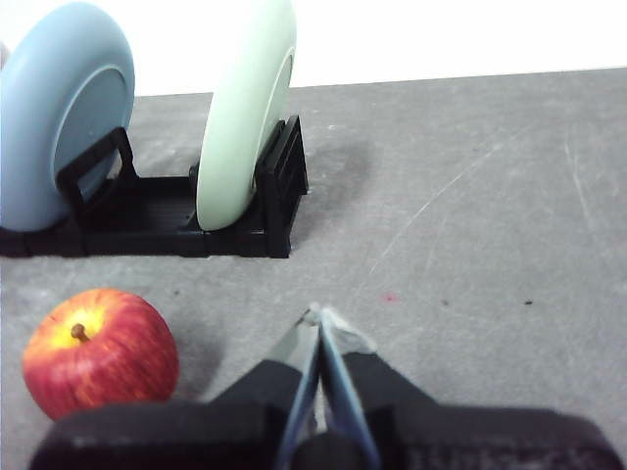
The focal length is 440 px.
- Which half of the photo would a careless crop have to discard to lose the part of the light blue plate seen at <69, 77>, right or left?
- Left
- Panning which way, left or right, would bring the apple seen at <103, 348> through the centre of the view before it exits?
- Left
